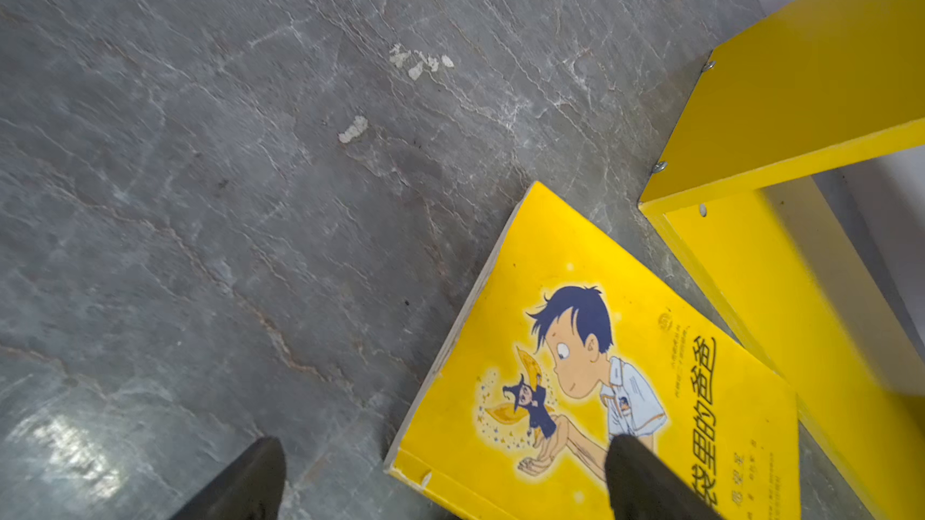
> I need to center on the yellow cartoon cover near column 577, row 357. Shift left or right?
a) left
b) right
b
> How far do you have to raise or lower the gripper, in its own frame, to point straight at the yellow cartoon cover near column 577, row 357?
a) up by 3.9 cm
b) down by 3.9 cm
b
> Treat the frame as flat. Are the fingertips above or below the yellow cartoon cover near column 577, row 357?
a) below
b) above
a
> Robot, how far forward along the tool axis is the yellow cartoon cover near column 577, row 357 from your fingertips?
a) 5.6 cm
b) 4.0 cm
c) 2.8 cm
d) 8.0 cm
d
